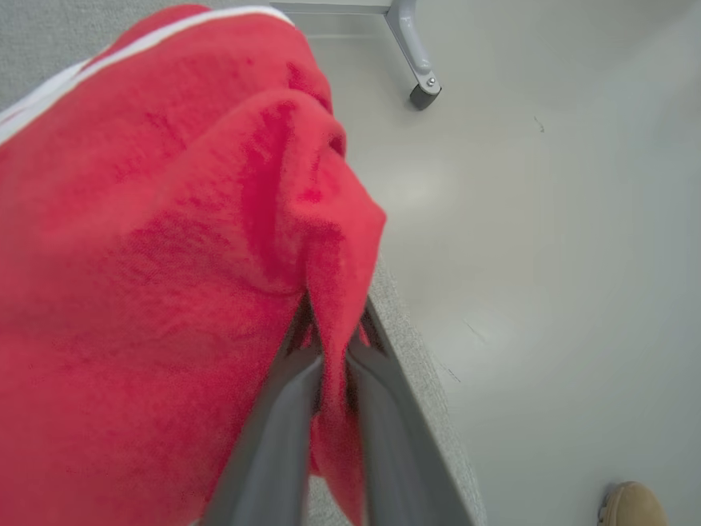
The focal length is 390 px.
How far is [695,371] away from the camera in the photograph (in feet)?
2.894

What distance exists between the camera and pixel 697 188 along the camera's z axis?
1.196 meters

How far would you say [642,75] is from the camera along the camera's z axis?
1334mm

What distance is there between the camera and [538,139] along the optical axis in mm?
944

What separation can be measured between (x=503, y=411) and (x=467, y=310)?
155 millimetres

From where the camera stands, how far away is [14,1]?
0.626 ft

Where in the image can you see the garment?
(88, 259)

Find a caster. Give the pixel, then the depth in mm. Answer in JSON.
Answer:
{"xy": [424, 97], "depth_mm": 797}

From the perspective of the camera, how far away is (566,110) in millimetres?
1091

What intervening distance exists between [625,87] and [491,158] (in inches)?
31.13

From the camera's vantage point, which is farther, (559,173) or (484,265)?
(559,173)

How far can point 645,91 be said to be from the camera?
1.301 metres

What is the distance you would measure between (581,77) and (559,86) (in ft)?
0.509

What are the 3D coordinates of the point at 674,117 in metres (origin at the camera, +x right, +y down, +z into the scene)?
(1.035, -0.467, 1.303)

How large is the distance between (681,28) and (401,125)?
156.3 cm

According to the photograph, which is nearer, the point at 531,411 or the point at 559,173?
the point at 531,411

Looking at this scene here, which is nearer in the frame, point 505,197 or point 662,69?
point 505,197

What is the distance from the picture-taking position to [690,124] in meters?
1.324

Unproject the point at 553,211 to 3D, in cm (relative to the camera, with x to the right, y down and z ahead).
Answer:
(45.1, -11.5, 90.9)
